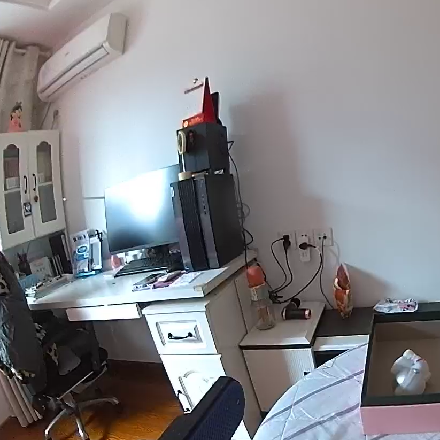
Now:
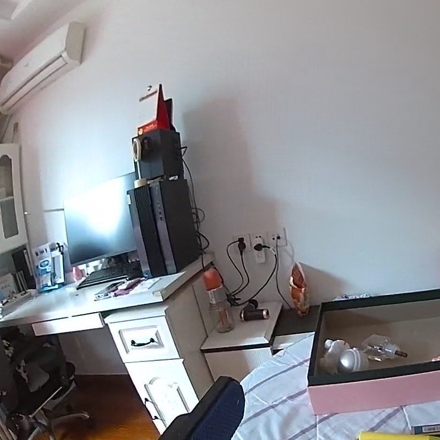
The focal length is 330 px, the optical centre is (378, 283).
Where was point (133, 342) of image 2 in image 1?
[170, 335]
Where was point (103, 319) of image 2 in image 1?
[141, 310]
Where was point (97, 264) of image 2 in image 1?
[137, 254]
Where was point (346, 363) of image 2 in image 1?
[402, 384]
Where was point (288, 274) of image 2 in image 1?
[333, 275]
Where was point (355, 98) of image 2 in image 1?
[406, 99]
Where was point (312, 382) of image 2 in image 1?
[366, 402]
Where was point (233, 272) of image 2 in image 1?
[276, 270]
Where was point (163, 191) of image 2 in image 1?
[208, 184]
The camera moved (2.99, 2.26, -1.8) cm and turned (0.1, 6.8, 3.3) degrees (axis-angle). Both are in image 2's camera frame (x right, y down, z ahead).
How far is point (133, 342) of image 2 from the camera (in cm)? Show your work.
Same point in image 1: (170, 335)
Lens distortion: too large to triangulate
Estimated depth ≈ 94.4 cm
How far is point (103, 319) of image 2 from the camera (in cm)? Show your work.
Same point in image 1: (141, 310)
Lens distortion: too large to triangulate
Estimated depth ≈ 90.0 cm
